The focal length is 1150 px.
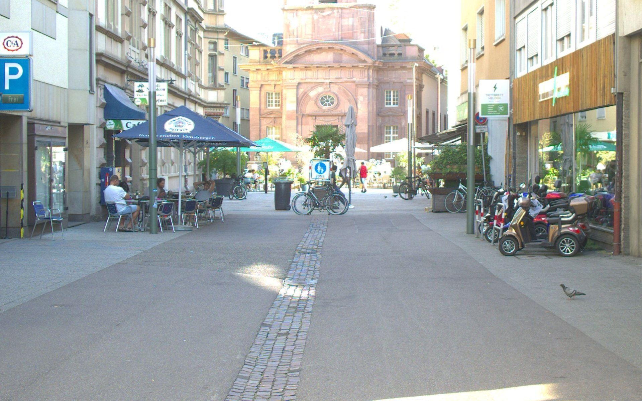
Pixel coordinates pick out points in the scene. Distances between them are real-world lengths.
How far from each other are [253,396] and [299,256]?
12506 millimetres

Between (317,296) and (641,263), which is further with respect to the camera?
(641,263)

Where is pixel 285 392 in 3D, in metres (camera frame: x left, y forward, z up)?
(0.24, 8.33, -1.42)

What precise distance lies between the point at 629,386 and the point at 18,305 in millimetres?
7172

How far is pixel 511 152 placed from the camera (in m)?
36.8

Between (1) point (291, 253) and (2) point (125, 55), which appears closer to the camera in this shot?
(1) point (291, 253)

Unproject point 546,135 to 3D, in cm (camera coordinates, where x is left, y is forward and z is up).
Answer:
(-611, 3077, 162)

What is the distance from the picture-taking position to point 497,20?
3729 cm

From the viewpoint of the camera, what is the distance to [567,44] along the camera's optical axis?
988 inches

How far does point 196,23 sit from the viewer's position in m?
50.0

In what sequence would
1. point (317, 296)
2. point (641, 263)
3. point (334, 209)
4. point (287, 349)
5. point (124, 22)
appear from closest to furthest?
point (287, 349) → point (317, 296) → point (641, 263) → point (124, 22) → point (334, 209)

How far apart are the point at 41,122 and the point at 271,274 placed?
8.96 meters

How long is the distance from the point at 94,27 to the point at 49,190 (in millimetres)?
5155

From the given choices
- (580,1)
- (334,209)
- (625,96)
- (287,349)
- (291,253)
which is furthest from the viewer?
(334,209)

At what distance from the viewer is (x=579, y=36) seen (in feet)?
79.3

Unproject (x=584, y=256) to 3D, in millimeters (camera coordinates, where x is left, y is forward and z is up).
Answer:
(-4570, 19709, -1024)

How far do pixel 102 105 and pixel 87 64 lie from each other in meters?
1.21

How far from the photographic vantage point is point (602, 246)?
21.4 meters

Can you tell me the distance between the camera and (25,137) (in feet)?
78.5

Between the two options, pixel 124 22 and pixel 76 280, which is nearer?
pixel 76 280

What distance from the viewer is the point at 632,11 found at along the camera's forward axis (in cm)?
1922

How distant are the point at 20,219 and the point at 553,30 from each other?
12891 millimetres

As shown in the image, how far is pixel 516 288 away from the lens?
50.4 ft
